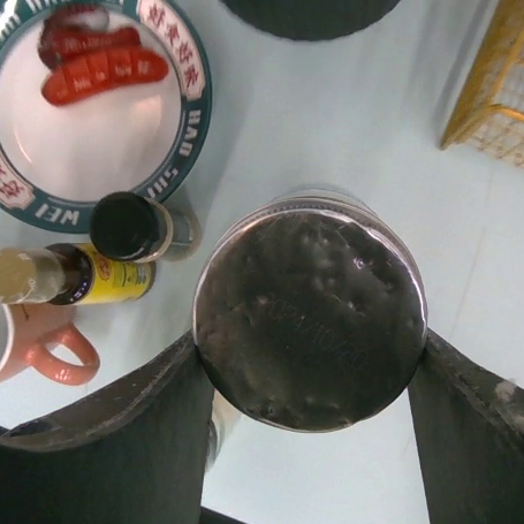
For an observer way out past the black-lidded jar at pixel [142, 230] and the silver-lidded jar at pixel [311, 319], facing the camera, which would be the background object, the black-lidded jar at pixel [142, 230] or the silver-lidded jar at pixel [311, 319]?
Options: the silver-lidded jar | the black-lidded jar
the silver-lidded jar

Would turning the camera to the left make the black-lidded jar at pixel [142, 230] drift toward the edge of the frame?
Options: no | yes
no

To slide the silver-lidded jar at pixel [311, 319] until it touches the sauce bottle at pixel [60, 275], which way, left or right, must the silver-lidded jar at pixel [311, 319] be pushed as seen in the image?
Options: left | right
left

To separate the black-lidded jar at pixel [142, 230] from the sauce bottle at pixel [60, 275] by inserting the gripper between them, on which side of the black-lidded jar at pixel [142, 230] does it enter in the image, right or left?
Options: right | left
left

